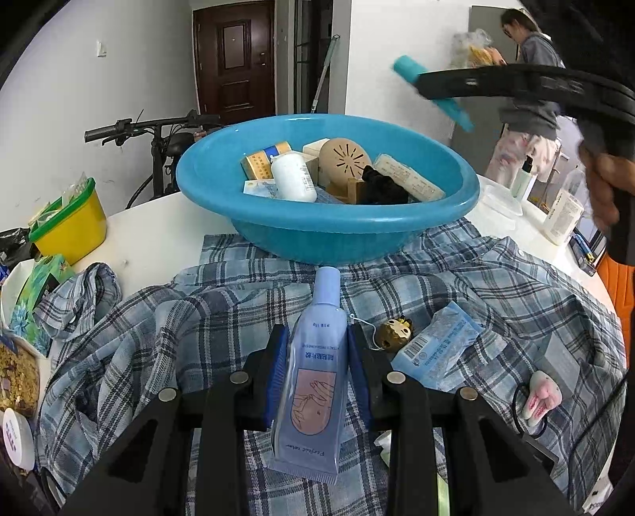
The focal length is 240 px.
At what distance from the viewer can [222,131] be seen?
11.43 inches

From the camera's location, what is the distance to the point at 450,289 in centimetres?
20.6

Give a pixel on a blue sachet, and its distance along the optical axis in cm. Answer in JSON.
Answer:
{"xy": [437, 349], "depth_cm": 15.4}

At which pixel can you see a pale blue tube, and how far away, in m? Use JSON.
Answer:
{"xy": [316, 373], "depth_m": 0.105}

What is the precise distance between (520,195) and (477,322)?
0.417 meters

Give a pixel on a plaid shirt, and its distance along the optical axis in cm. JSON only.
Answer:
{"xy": [179, 330], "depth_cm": 14.2}

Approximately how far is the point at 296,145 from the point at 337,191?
143 millimetres

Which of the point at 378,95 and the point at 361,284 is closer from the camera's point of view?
the point at 361,284

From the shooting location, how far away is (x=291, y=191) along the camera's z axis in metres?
0.245

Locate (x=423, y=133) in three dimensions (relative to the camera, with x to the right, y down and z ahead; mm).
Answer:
(782, -995, 1473)

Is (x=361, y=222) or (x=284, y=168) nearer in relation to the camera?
(x=361, y=222)

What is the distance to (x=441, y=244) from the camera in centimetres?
27.7

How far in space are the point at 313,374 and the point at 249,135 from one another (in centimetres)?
34.9

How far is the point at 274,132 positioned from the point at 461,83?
1.055 ft

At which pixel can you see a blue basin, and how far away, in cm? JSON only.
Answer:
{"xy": [278, 234], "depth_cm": 19.2}

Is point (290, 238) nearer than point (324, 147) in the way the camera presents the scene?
Yes

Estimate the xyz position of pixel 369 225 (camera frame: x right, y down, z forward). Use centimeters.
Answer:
(3.0, -2.5, 13.9)

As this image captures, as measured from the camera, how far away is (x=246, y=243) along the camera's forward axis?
263 mm

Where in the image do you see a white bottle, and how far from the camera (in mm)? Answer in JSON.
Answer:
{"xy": [292, 177], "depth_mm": 242}

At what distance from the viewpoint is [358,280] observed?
23.4cm

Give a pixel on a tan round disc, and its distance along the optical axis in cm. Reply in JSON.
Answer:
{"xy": [345, 159], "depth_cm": 30.1}

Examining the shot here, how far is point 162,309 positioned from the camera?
14.2 cm

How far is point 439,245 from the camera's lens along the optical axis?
274mm
